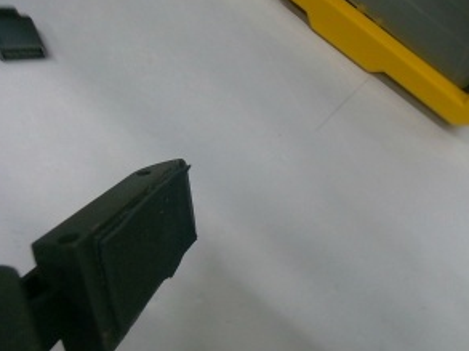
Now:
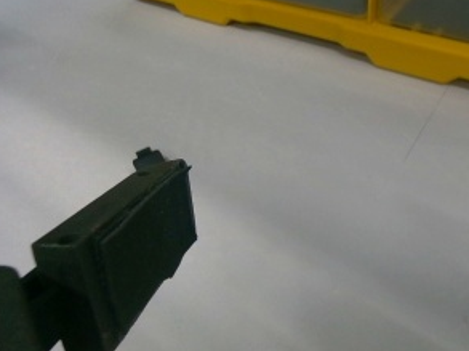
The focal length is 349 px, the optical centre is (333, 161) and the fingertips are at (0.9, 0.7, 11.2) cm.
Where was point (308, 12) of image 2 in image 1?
out of view
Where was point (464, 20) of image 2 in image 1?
[405, 21]
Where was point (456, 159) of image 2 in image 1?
[363, 145]
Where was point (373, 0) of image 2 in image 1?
out of view
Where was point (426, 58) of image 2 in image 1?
[361, 41]
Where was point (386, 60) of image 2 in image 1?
[324, 27]
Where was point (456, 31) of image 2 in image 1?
[394, 28]
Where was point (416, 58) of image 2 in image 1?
[352, 37]
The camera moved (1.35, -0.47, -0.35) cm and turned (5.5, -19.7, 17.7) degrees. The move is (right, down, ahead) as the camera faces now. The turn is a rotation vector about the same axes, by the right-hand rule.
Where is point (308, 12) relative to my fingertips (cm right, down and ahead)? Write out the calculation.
Match in image 1: out of view, so can't triangulate
Depth by eye ~ 25.0 cm
Right of the camera ~ -1.9 cm
Down from the camera ~ -10.8 cm
From the fingertips = (right, down, depth) - fingertips = (-1.9, -10.8, 25.0) - (0.9, 0.7, 11.2) = (-2.8, -11.5, 13.8) cm
Is that point where the fingertips would close? no
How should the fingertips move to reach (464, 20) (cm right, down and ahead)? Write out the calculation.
Match in image 1: (405, 21)
Lens distortion: small
Corrected for the turn = (405, 21) rotated by (-5.5, 19.7, -17.7) degrees = (490, 9)
Parallax in x = 490 - 464 = 26 px
Pixels from centre = 490 - 333 = 157 px
Depth = (focal length * move right - pixels from centre * move ahead) / parallax = (349 * 1.35 - 157 * (-0.35)) / 26 = (471.15 - (-54.95)) / 26 = 526.1 / 26 = 20.2 cm
Right of the camera = (x - centre x) * depth / focal length = (464 - 333) * 20.2 / 349 = 7.6 cm
Down from the camera = (y - centre y) * depth / focal length = (20 - 161) * 20.2 / 349 = -8.2 cm
From the fingertips = (right, down, depth) - fingertips = (7.6, -8.2, 20.2) - (0.9, 0.7, 11.2) = (6.7, -8.9, 9.0) cm
Is that point where the fingertips would close? no
